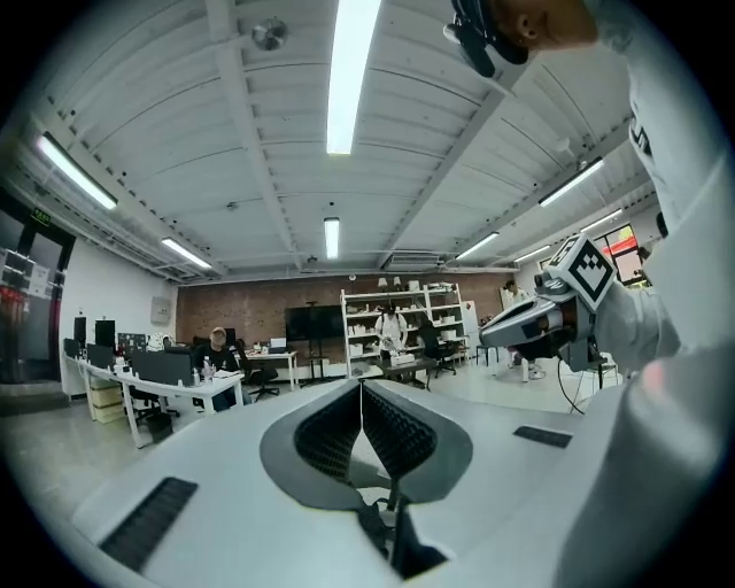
1. Need to know the nearer one: point (269, 351) or point (482, 393).
point (482, 393)
2. Range to point (353, 156) (m)? Roughly is fine. Leave out the unit.
1.5
3. Work out how far point (425, 204) is from the camera's viewpoint. Give it in m. Roughly is fine. Leave out the unit.
2.2
4. What's the z-distance of point (493, 369) from the camera (m)? Roughly is fine. Leave out the unit.
2.7
5. For this image, determine the depth of point (314, 331). Give it in m. Roughly is fine. Leave out the unit.
3.5
6. Is point (291, 350) at less than 2 m from the camera? Yes or no?
No.
